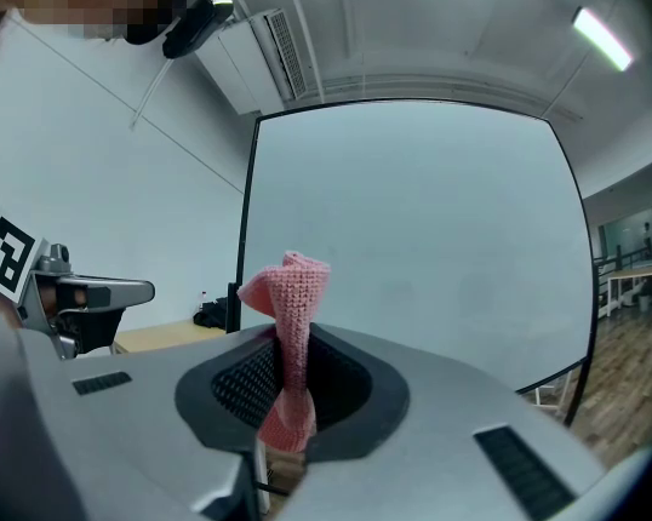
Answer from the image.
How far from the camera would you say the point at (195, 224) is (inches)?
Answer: 51.0in.
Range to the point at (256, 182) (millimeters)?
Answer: 474mm.
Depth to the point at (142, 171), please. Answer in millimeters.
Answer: 740mm.
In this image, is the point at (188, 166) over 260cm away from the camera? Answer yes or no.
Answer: No.
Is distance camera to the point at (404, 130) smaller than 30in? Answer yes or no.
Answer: Yes.
